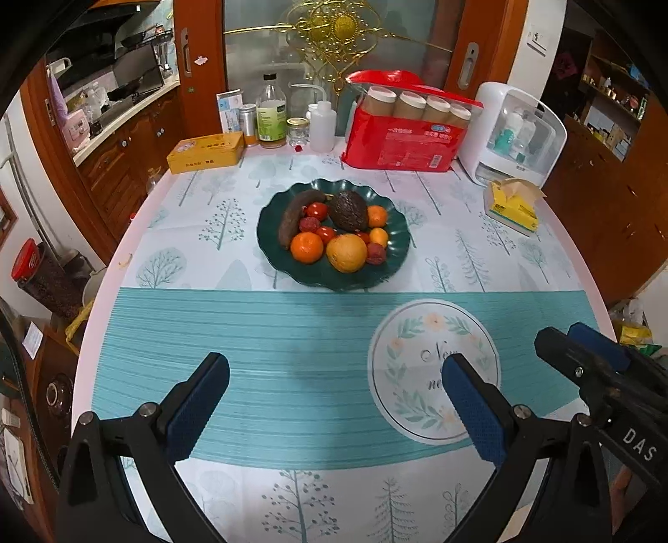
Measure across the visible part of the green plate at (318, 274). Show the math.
Real size ≈ 23.7 cm
Edges: (258, 220), (408, 247)
Size in the image = √((408 - 258)² + (247 - 220)²) = 152 px
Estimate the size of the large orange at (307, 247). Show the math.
Real size ≈ 4.6 cm
Edges: (290, 247), (323, 247)
Size in the image = 323 - 290 = 33 px
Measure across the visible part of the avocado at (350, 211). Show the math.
Real size ≈ 5.7 cm
Edges: (329, 213), (366, 210)
Size in the image = √((366 - 329)² + (213 - 210)²) = 37 px
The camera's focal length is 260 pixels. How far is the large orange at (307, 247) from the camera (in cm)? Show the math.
Depth = focal length · real size / size in the image = 260 · 4.6 / 33 = 36.2 cm
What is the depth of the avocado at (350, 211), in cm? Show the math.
Depth = focal length · real size / size in the image = 260 · 5.7 / 37 = 40.1 cm
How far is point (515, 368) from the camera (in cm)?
30.3
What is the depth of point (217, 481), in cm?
20.2
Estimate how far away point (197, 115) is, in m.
0.54
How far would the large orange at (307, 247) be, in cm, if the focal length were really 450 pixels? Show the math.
Depth = focal length · real size / size in the image = 450 · 4.6 / 33 = 62.7 cm
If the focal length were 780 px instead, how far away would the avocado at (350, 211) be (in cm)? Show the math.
Depth = focal length · real size / size in the image = 780 · 5.7 / 37 = 120.2 cm
